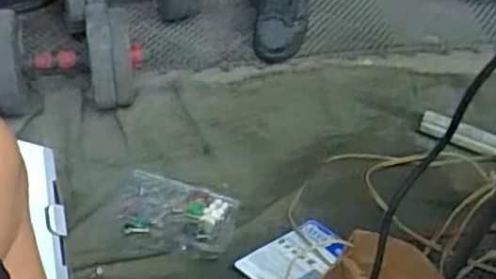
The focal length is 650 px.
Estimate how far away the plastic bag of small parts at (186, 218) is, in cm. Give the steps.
Endpoints: (121, 199), (234, 229)
Actual span ~ 19.9 cm
Span in the image = sqrt((234 - 121)**2 + (229 - 199)**2) = 117 px
Depth = focal length * actual span / span in the image = 650 * 19.9 / 117 = 110.6 cm
